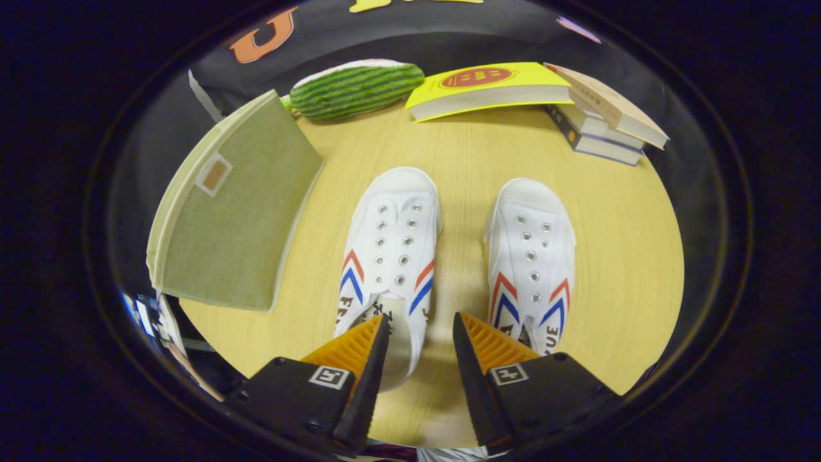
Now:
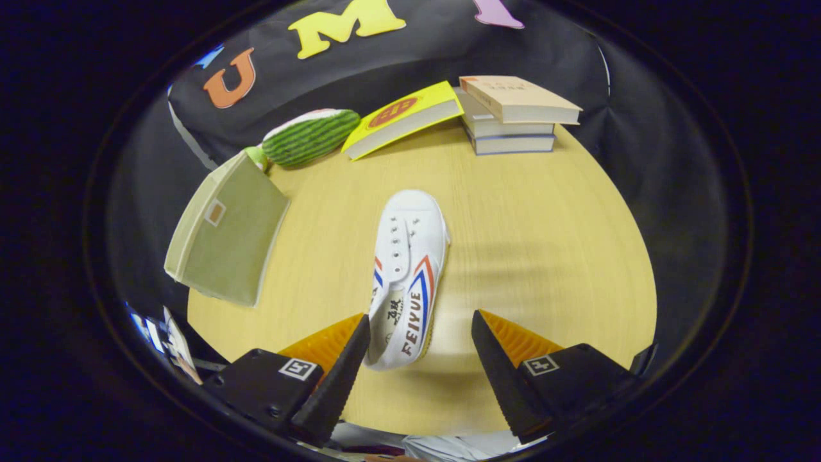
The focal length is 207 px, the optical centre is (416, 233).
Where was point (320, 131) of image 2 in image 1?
[377, 81]
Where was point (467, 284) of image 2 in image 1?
[581, 307]
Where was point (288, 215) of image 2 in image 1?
[322, 182]
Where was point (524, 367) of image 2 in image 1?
on the gripper
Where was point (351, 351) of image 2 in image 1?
on the gripper
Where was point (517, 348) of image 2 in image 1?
on the gripper
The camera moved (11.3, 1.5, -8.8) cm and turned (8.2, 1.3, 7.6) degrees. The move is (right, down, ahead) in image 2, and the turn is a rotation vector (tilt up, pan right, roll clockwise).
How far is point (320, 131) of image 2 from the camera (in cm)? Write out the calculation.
Match in image 1: (377, 81)
Lens distortion: too large to triangulate
Estimated depth ≈ 39.2 cm
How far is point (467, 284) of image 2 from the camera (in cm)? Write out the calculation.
Match in image 1: (581, 307)
Lens distortion: too large to triangulate
Estimated depth ≈ 21.9 cm
